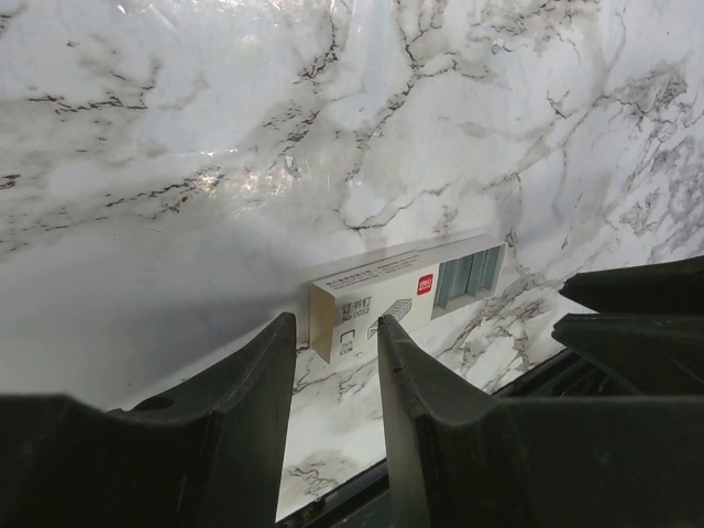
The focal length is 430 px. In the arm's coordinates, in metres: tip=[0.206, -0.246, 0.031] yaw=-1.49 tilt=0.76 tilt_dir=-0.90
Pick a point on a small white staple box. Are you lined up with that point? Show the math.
Small white staple box: pixel (416, 286)
Going straight down, the gripper lands at: (326, 315)
Error right in the picture ≈ 0.042 m
Error up in the picture ≈ -0.001 m
Picture right, in the arm's axes = (cos(yaw), sin(yaw)) = (cos(-1.49), sin(-1.49)) = (0.081, -0.997)
Picture up, in the arm's axes = (-sin(yaw), cos(yaw)) = (0.997, 0.081)
Move = error right * picture right + error up * picture up = 0.042 * (0.081, -0.997) + (-0.001) * (0.997, 0.081) = (0.002, -0.042) m
Goal = tip + move = (0.206, -0.246) + (0.002, -0.042) = (0.208, -0.288) m
Distance to move = sqrt(0.002^2 + (-0.042)^2) = 0.042 m
Lined up (within 0.02 m)? 0.042 >= 0.02, so no
